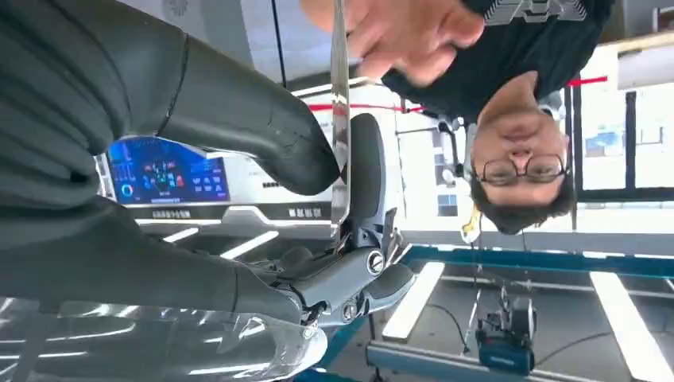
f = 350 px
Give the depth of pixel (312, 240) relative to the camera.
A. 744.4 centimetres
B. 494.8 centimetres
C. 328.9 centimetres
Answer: A
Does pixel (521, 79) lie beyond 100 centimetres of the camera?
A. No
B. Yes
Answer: A
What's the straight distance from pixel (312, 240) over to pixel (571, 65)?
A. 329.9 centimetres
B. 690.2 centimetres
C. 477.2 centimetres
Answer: B
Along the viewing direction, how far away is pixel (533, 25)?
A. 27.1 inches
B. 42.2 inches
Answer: A
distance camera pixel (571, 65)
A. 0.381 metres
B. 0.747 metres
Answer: B
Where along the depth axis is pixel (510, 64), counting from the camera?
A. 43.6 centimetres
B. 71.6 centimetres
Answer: B
